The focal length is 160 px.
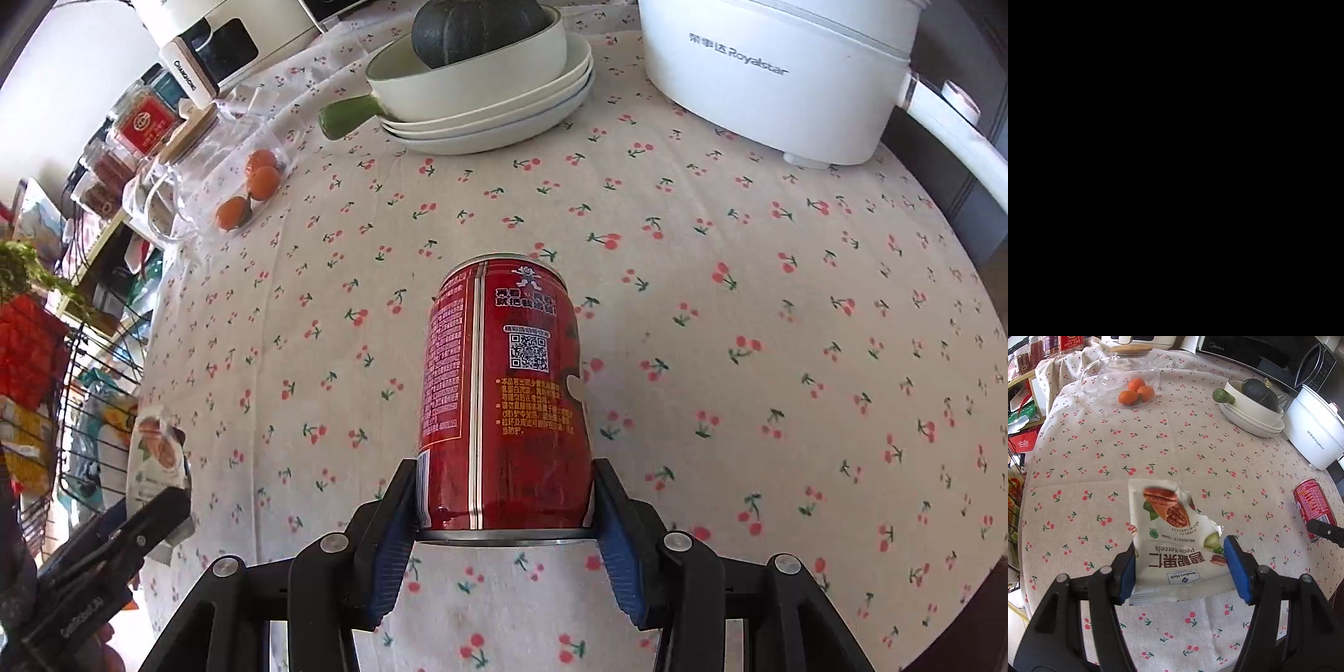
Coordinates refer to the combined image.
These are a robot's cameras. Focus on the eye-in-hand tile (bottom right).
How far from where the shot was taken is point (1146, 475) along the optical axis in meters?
0.20

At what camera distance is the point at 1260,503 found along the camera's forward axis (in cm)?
22.1

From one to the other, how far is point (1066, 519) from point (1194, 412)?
0.997 feet

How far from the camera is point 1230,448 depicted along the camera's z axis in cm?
26.4

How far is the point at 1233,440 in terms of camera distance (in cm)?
27.7

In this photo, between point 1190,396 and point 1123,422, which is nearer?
point 1123,422

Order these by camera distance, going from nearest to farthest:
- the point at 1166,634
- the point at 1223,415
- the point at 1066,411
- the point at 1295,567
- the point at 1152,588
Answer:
1. the point at 1152,588
2. the point at 1166,634
3. the point at 1295,567
4. the point at 1066,411
5. the point at 1223,415

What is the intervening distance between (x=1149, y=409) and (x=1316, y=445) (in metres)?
0.41

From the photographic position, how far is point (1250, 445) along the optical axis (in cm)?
27.9

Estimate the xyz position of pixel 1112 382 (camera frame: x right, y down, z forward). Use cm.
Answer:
(-16.5, -30.3, 29.1)

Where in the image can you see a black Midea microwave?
(1255, 356)

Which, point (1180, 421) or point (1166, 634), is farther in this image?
point (1180, 421)

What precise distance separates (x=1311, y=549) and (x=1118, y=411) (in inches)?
17.19

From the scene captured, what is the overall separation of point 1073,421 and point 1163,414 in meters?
0.18

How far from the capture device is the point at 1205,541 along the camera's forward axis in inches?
4.37

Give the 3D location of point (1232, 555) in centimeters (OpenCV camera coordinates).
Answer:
(3.4, 3.2, 9.0)

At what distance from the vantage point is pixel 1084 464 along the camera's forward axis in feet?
0.63

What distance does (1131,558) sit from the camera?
0.09 m
